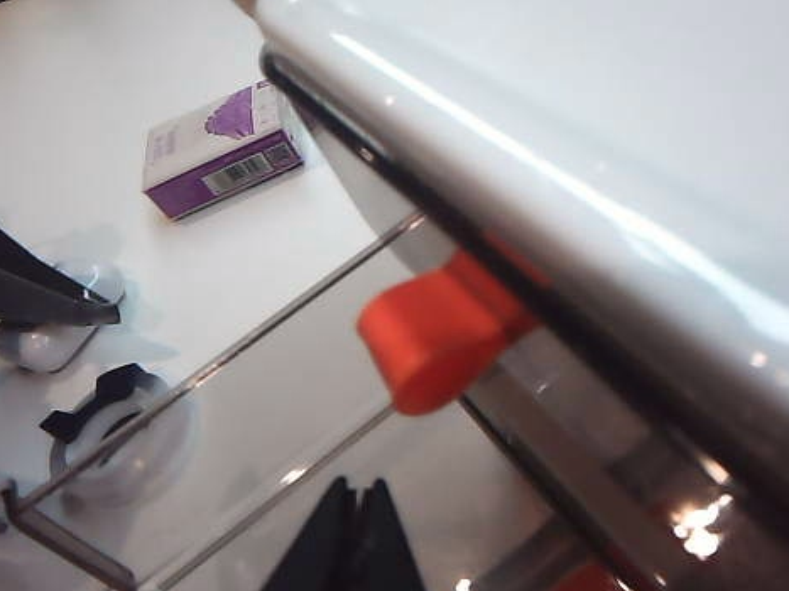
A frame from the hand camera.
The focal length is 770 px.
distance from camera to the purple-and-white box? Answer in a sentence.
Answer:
I'd estimate 14.4 inches.
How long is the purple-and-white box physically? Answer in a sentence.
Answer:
It's about 2.9 inches long.
